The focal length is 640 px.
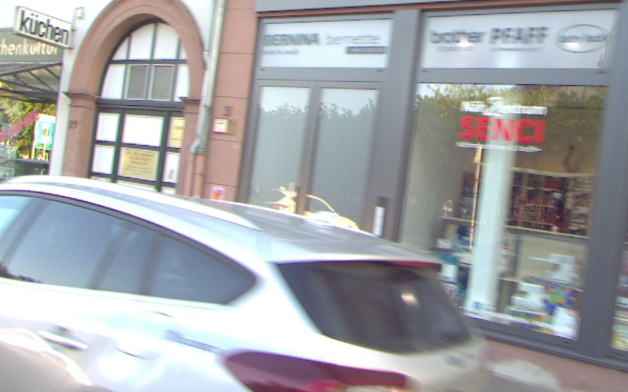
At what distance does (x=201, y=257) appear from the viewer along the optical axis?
101 inches

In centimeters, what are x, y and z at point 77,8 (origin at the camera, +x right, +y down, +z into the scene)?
(-370, -286, 1093)

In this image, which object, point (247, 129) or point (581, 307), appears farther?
point (247, 129)

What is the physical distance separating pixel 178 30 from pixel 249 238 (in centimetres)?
738

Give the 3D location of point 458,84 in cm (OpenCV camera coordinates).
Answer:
(151, -112, 657)

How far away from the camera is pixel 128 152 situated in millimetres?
10186

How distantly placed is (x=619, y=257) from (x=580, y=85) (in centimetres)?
160

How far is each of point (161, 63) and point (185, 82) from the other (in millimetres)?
630

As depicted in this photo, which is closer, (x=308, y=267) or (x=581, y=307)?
(x=308, y=267)

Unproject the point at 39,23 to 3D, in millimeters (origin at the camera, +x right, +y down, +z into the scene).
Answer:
(-4094, -2512, 10465)

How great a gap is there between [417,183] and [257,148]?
211 centimetres

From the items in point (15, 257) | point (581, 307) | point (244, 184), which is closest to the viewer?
point (15, 257)

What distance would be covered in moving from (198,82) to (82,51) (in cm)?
268

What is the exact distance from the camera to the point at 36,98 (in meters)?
11.5

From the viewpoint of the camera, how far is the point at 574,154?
29.2 feet

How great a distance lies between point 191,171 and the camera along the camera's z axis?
8.76 meters

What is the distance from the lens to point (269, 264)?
2.41 meters

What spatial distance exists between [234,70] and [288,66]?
722 millimetres

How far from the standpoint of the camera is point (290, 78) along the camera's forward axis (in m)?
8.00

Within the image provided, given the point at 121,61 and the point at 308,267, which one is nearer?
the point at 308,267

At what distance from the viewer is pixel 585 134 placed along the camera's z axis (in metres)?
8.93

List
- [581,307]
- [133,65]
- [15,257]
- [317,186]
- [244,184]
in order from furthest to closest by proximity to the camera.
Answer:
[133,65] > [244,184] > [317,186] > [581,307] > [15,257]

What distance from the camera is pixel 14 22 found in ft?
39.8
